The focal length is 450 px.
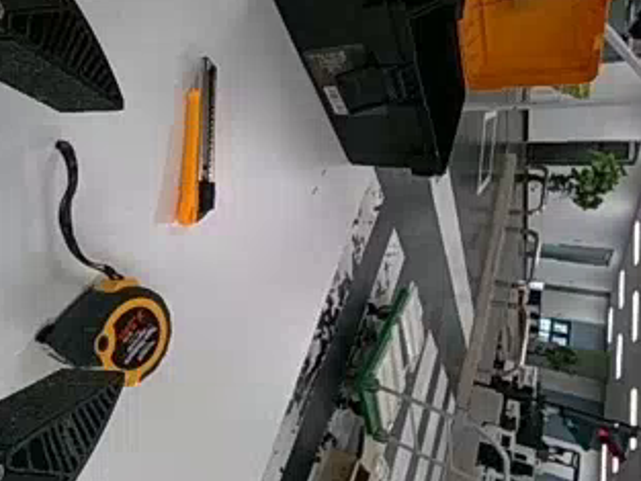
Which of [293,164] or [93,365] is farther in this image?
[293,164]

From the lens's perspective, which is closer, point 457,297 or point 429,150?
point 429,150

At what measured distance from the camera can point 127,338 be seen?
1.016 ft

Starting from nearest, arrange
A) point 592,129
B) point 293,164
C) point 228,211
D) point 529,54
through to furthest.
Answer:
1. point 228,211
2. point 293,164
3. point 529,54
4. point 592,129

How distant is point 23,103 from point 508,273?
29.159 ft

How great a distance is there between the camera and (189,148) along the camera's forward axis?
391 mm

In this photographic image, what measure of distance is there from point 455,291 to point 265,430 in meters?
5.244

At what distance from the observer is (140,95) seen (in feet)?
1.142

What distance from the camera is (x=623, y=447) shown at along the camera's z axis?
5.727m

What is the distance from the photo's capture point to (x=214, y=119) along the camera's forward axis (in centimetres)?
40.7

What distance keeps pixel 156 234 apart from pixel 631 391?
37.764ft

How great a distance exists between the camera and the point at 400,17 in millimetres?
451

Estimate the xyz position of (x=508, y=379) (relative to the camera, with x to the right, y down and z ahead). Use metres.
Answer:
(3.085, 2.297, 7.563)

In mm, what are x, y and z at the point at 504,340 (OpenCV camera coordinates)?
(3615, 1982, 9058)

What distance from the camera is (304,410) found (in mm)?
2301

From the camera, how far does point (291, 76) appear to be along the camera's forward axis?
21.27 inches

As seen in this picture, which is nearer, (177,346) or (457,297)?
(177,346)

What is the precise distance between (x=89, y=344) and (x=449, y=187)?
15.343 ft

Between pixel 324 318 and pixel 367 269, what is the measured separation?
60.1cm

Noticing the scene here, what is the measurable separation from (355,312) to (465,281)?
147.88 inches

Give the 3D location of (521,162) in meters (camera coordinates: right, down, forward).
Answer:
(4.187, -1.640, 9.629)

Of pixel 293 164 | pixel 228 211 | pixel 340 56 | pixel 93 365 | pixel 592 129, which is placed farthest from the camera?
pixel 592 129

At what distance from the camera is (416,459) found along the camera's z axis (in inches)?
186.08
